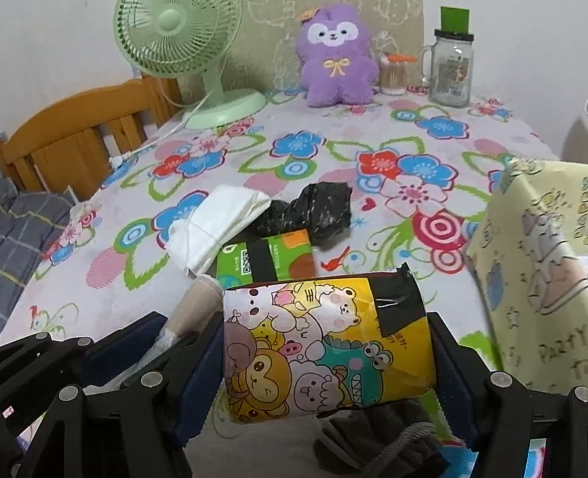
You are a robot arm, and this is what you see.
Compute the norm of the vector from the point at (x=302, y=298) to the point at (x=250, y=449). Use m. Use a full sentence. The vector from the point at (x=302, y=298) to the point at (x=250, y=449) has a length of 0.113 metres.
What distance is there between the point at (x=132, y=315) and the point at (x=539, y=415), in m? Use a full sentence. The point at (x=132, y=315) and the point at (x=539, y=415) sit about 0.274 metres from each other.
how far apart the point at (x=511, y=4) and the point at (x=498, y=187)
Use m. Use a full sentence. From the point at (x=511, y=4) to the point at (x=498, y=187) it is 0.609 metres.
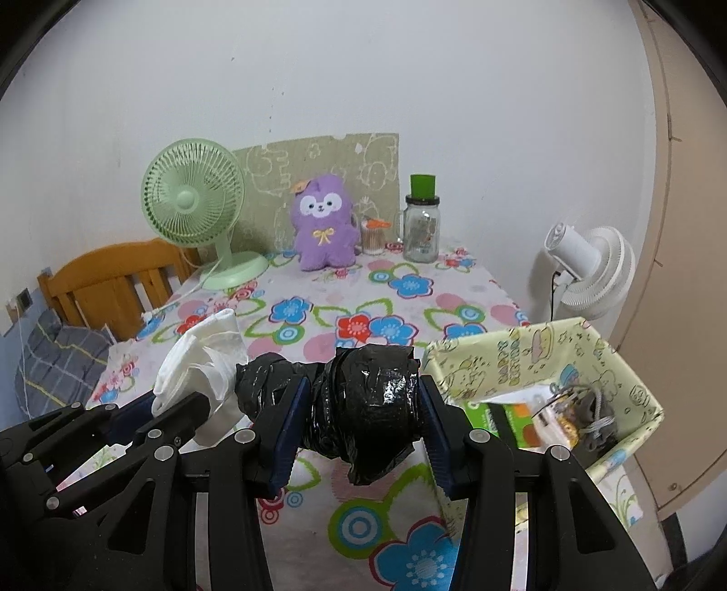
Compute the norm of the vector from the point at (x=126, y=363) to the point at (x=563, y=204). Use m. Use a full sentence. The vector from the point at (x=126, y=363) to the point at (x=563, y=204) has a length of 1.144 metres.
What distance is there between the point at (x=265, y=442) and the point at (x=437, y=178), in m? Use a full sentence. The point at (x=265, y=442) and the point at (x=437, y=178) sit about 0.698 metres from each other.
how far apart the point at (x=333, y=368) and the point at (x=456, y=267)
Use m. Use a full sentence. From the point at (x=333, y=368) to the point at (x=456, y=267) it is 0.526 metres.
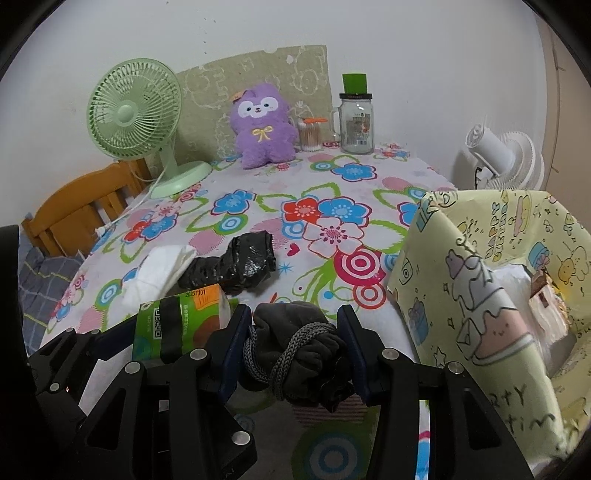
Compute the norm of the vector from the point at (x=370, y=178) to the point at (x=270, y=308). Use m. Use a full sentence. The vector from the point at (x=370, y=178) to the point at (x=270, y=308) has a length of 0.321 metres.
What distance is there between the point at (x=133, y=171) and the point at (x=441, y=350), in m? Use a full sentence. The point at (x=133, y=171) and the point at (x=441, y=350) sit about 0.746 metres from each other.
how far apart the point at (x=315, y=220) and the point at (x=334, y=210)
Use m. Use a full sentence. From the point at (x=315, y=220) to the point at (x=334, y=210) it is 0.032 metres.
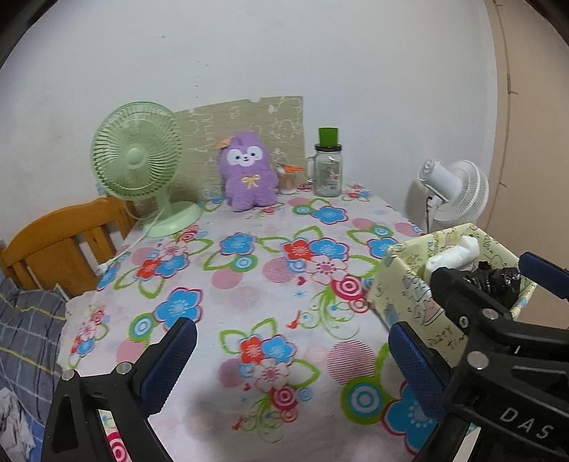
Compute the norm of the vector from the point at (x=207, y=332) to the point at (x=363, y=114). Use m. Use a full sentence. The vector from the point at (x=207, y=332) to the point at (x=363, y=114) has a length of 0.744 metres.
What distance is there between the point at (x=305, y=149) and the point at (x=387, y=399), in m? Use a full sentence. The point at (x=305, y=149) and the point at (x=387, y=399) sit about 0.670 metres from each other.
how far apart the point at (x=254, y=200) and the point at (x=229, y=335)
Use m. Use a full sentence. From the point at (x=254, y=200) to the point at (x=229, y=335) it is 0.374 metres.
